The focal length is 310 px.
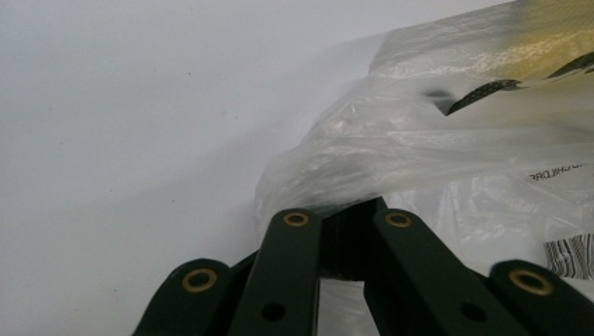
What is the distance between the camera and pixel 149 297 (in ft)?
0.298

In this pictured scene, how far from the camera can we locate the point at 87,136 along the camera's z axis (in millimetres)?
104

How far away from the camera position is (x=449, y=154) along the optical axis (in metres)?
0.118

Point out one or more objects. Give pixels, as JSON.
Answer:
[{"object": "film", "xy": [336, 174]}]

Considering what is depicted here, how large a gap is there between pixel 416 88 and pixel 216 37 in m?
0.091

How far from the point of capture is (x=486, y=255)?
0.104 m

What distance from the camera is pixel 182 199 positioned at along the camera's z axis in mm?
103

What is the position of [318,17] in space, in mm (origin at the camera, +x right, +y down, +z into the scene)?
(11, -75, 150)

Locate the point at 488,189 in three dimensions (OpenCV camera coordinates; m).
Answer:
(0.074, 0.008, 0.116)

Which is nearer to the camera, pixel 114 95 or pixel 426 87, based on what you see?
pixel 114 95

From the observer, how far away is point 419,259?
0.060 meters

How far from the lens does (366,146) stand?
0.352 ft

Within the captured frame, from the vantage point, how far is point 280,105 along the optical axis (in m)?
0.126

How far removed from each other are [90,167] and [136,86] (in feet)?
0.115

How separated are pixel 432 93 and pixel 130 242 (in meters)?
0.132

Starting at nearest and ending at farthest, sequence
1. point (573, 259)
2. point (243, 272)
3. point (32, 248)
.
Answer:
point (243, 272) < point (32, 248) < point (573, 259)

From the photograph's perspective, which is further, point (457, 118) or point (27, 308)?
point (457, 118)

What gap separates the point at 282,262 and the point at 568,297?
51mm
